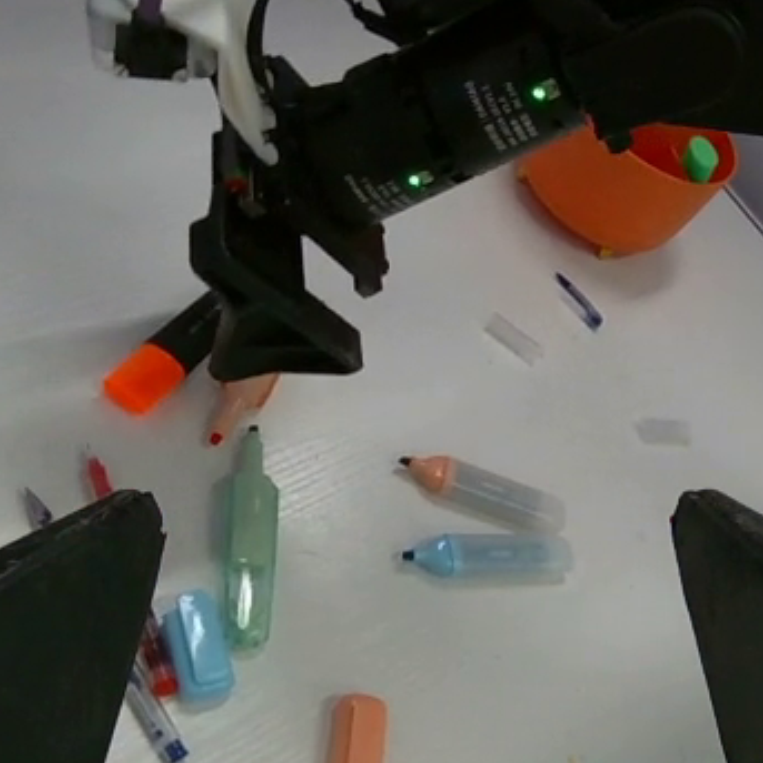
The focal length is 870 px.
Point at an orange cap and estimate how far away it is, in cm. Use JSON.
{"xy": [139, 385], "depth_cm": 41.9}
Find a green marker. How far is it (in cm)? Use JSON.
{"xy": [252, 488], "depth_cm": 41.8}
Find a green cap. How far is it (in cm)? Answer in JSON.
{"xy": [701, 159], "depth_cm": 59.4}
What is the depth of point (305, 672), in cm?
39.6
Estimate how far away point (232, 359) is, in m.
0.383
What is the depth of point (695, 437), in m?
0.607
